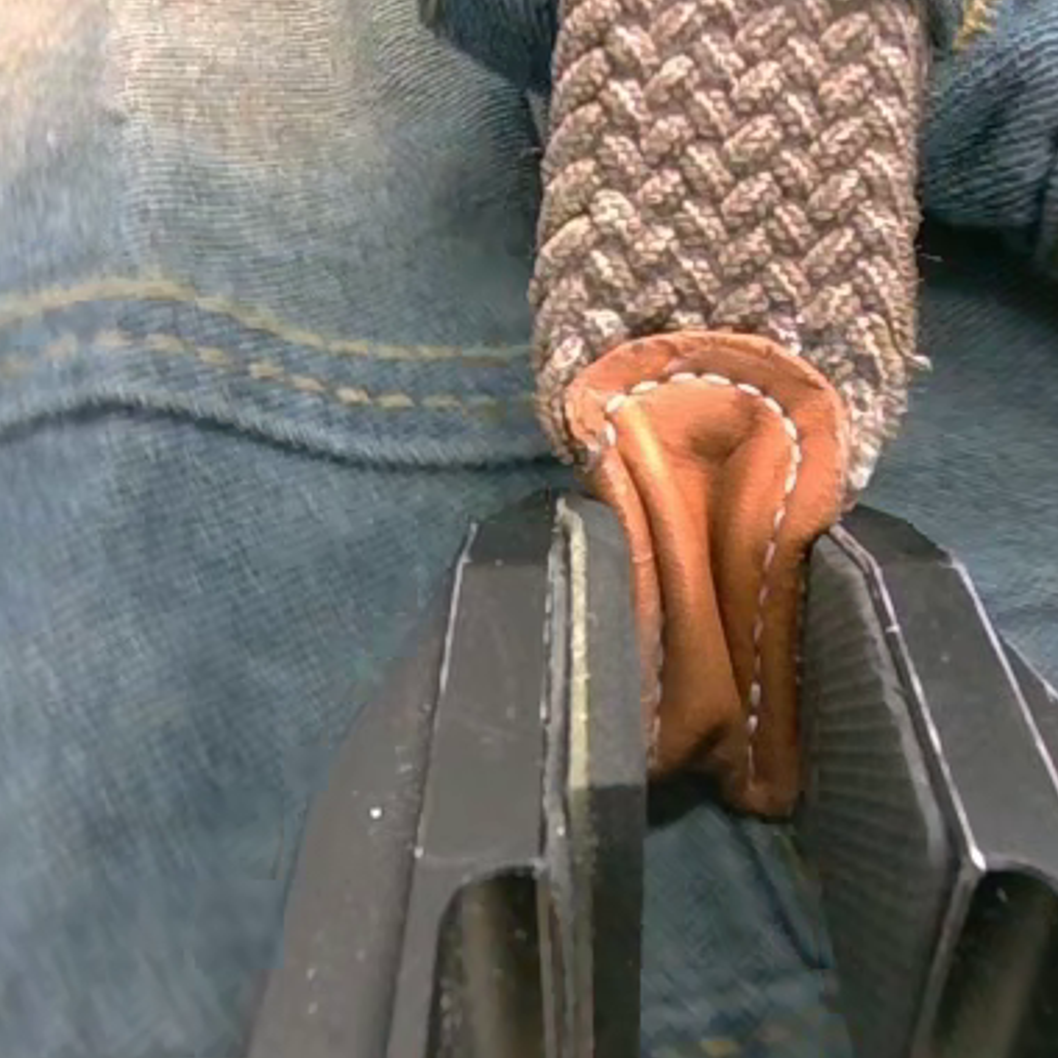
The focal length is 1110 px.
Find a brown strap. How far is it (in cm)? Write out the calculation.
Position in the image: (730, 171)
Endpoints: (537, 331), (911, 365)
Size in the image = sqrt((911 - 537)^2 + (365 - 331)^2) = 376 px
Physical size: about 3.3 cm
Depth = focal length * physical size / size in the image = 1110 * 3.3 / 376 = 9.7 cm
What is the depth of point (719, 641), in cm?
9.4
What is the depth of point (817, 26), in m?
0.09
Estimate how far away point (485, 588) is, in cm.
8.3
